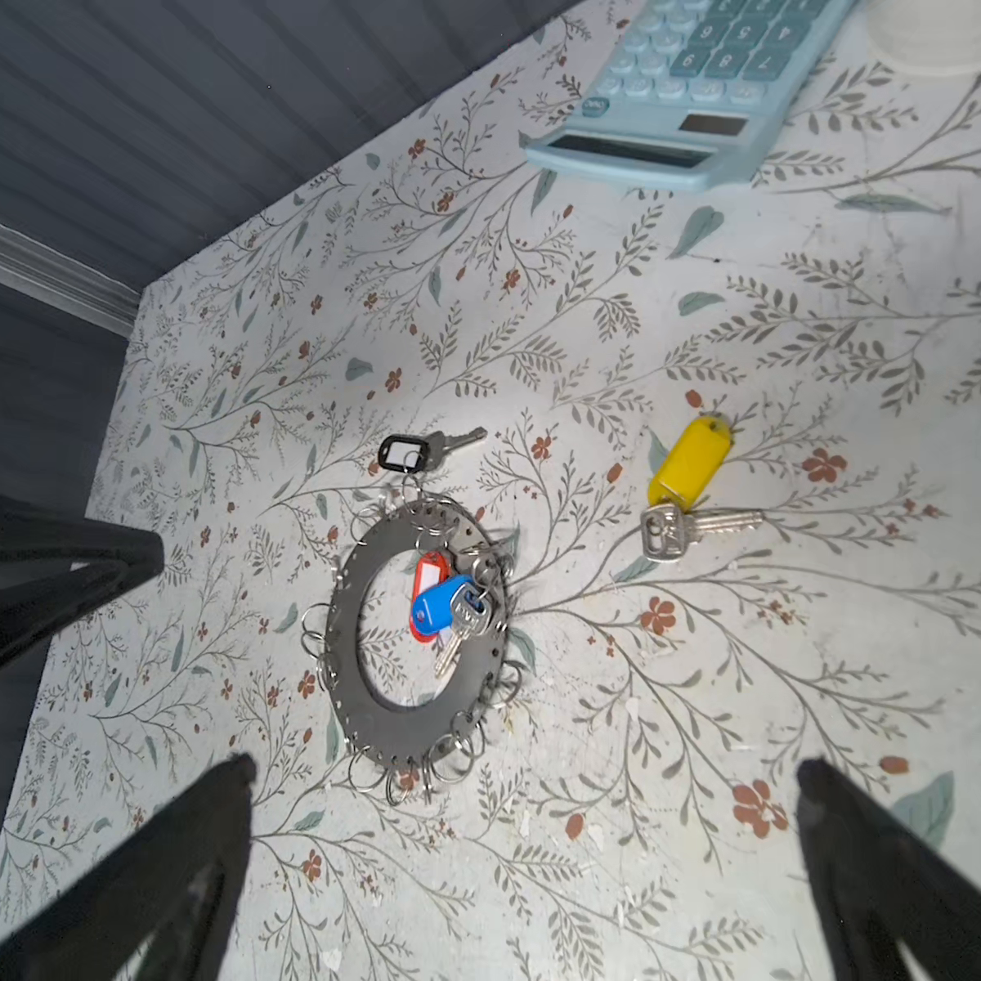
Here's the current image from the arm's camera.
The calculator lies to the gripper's right.
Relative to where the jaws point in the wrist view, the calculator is 11.2 cm up.
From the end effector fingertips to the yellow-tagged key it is 18.6 cm.
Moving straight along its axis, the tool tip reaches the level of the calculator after 25.9 cm.
